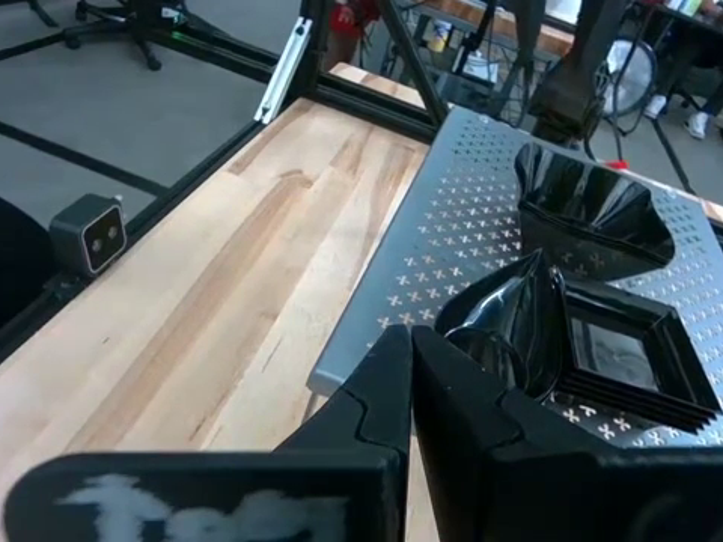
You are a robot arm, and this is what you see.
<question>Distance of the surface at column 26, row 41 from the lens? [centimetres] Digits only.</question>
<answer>245.7</answer>
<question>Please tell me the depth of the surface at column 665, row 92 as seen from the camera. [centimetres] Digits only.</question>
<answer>387.6</answer>
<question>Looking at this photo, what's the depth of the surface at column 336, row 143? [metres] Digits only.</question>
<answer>0.643</answer>
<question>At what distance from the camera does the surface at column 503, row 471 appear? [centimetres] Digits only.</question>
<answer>5.7</answer>
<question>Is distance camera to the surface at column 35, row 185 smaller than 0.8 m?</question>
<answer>no</answer>
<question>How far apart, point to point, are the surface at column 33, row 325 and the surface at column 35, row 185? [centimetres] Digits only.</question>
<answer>168.5</answer>
